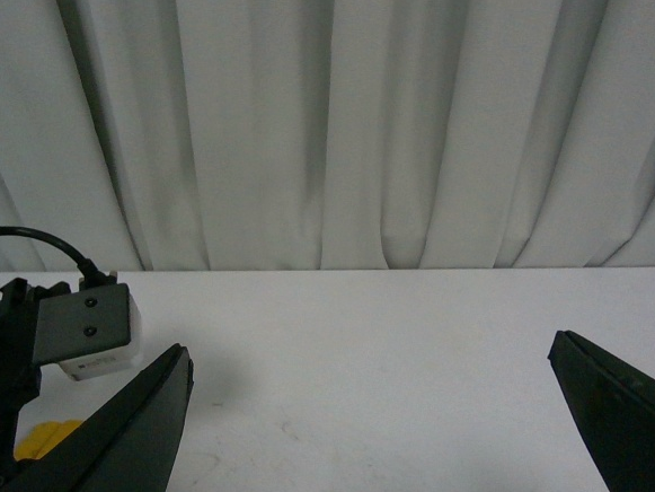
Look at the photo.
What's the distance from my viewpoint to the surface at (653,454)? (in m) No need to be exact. Looks like 0.08 m.
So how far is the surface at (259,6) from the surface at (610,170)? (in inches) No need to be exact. About 16 in.
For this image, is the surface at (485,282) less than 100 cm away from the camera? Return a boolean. true
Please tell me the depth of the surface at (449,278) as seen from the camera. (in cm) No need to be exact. Approximately 58 cm.
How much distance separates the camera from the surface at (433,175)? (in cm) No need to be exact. The depth is 50 cm.
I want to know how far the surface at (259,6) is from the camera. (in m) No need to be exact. 0.39 m, roughly.
